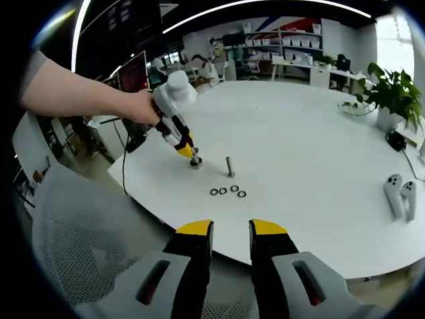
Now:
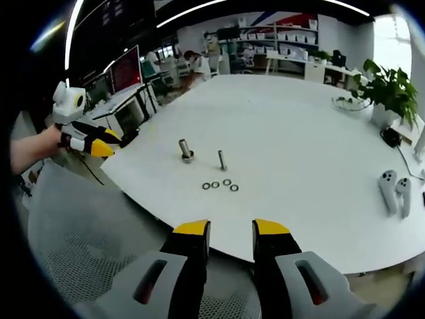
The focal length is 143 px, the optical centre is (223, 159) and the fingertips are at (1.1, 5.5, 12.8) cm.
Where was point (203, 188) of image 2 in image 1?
[211, 194]
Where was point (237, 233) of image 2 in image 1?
[240, 236]
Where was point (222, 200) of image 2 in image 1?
[229, 206]
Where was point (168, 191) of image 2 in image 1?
[175, 196]
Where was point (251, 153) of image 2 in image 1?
[259, 159]
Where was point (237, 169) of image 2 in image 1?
[244, 175]
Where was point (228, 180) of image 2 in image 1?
[236, 186]
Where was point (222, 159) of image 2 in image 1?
[230, 165]
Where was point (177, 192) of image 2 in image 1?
[185, 197]
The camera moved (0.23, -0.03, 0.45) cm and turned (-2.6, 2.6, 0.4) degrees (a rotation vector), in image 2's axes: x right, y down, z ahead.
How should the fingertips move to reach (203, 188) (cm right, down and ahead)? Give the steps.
In image 1: (211, 194)
Lens distortion: small
Without the rotation = (211, 194) rotated by (2.6, -2.6, -0.4) degrees = (205, 187)
Disparity in x = 205 - 203 = 2 px, too small to triangulate
Depth by eye: about 32.0 cm
Right of the camera: about -4.7 cm
Down from the camera: about 6.8 cm
Offset = (right, down, depth) - fingertips = (-4.7, 6.8, 32.0) - (1.1, 5.5, 12.8) = (-5.8, 1.3, 19.2) cm
Between the fingers? no
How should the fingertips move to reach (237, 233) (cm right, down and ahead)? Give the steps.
In image 1: (240, 236)
Lens distortion: too large to triangulate
Depth by eye: about 23.6 cm
Right of the camera: about 2.4 cm
Down from the camera: about 13.6 cm
Offset = (right, down, depth) - fingertips = (2.4, 13.6, 23.6) - (1.1, 5.5, 12.8) = (1.3, 8.1, 10.8) cm
Between the fingers? no
